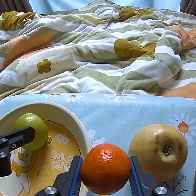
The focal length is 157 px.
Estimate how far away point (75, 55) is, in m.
0.588
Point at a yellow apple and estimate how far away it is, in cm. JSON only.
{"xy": [160, 149], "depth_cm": 15.1}
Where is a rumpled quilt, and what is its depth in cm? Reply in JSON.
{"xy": [94, 57], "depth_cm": 59.2}
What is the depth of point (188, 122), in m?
0.224
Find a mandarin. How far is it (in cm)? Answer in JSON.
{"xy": [106, 169], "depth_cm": 9.8}
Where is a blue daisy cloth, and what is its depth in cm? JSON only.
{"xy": [155, 111], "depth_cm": 24.2}
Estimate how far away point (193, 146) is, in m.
0.203
